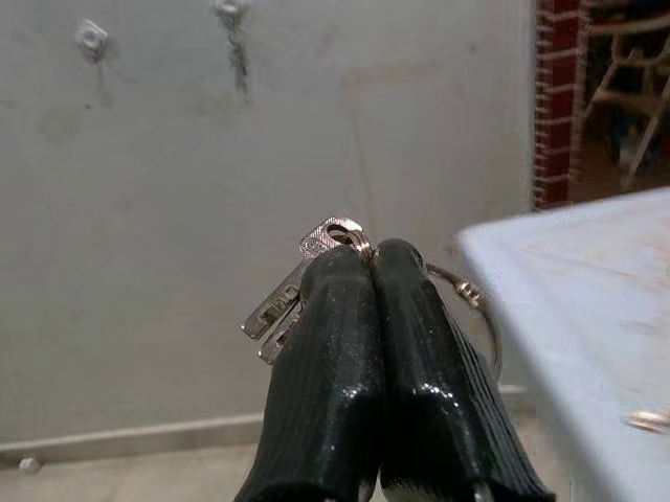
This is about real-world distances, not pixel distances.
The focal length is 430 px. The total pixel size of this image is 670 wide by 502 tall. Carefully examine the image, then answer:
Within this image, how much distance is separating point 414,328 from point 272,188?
0.74 meters

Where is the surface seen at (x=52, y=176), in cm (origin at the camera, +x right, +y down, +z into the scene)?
(-53.9, -12.7, 80.3)

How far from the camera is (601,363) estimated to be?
21.6cm

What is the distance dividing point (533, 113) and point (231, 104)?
1.648ft

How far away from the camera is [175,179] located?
0.79 meters

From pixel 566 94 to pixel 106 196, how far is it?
82.7 centimetres

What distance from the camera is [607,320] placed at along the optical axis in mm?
240

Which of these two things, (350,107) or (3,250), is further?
(3,250)

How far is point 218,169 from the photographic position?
2.555ft

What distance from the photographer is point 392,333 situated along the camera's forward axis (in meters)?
0.07

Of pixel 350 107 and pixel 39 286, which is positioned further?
pixel 39 286

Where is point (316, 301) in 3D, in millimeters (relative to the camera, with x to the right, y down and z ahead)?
(-3, 10, 70)

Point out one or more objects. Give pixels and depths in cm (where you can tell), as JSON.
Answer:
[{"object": "keys", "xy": [289, 297], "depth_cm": 11.2}, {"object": "ring", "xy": [475, 314]}]

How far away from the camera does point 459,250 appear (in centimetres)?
35.0

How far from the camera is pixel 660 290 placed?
0.833 ft

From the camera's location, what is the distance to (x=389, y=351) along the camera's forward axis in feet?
0.21
